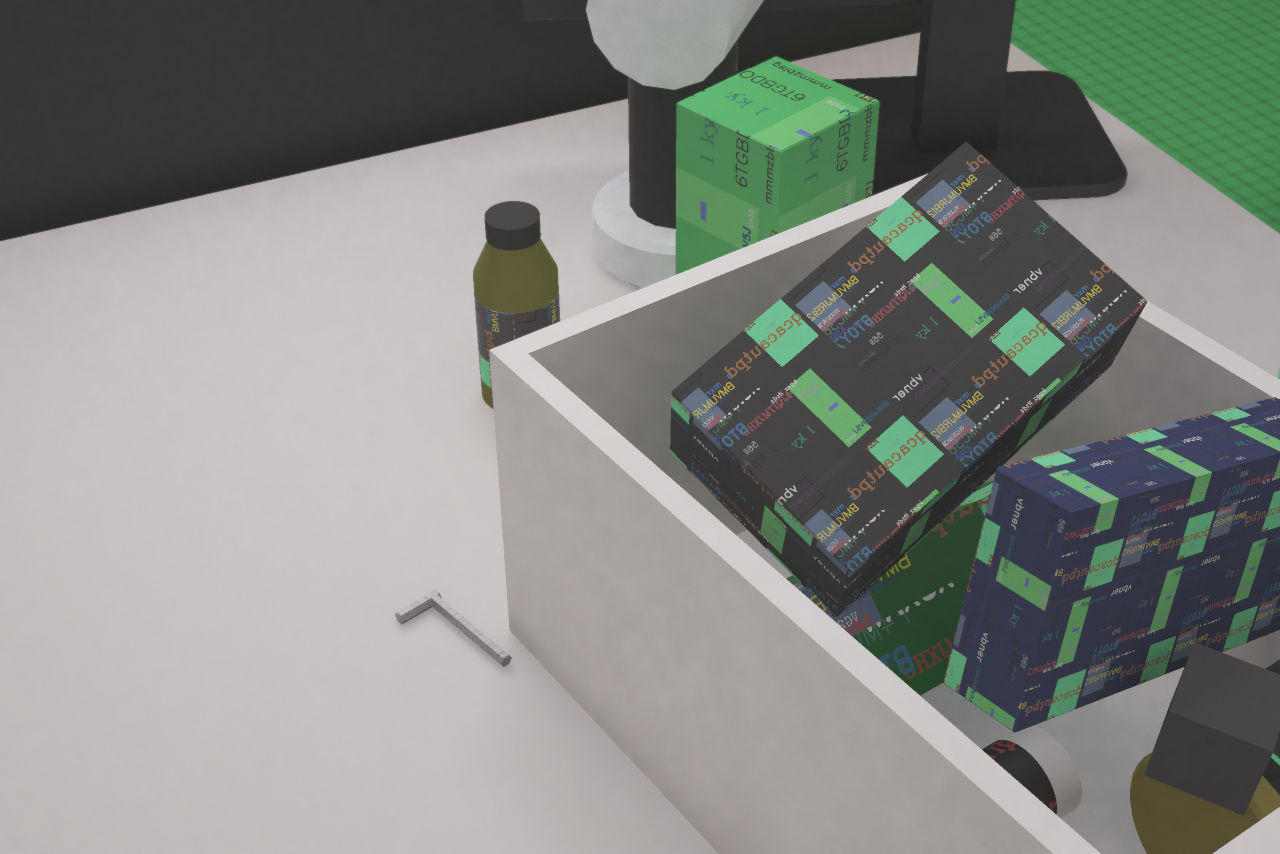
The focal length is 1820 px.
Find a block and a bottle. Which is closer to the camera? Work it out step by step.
Block: at (1218, 729), depth: about 66.9 cm
Bottle: at (512, 282), depth: about 98.2 cm
Compare the depths: 66.9 < 98.2
Closer: block
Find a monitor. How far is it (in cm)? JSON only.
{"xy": [966, 103], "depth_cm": 122.7}
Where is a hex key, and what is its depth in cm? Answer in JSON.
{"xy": [456, 621], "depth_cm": 89.5}
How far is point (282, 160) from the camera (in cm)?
126.4
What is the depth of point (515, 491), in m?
0.827
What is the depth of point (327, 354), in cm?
108.3
